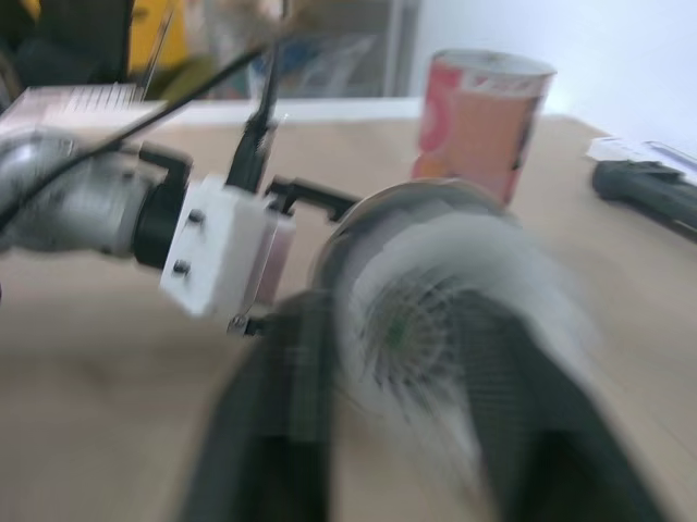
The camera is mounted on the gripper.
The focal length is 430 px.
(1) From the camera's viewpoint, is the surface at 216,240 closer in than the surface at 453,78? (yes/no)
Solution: Yes.
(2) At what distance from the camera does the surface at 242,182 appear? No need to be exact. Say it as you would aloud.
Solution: One hundred eighty-six millimetres.
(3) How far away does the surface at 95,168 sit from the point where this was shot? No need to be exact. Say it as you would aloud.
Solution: Two hundred eight millimetres.
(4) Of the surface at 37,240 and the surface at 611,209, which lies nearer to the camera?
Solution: The surface at 37,240.
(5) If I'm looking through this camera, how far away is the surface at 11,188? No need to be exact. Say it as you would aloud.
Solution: One hundred ninety-seven millimetres.
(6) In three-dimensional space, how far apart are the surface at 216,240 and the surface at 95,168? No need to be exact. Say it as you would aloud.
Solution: Ninety-six millimetres.
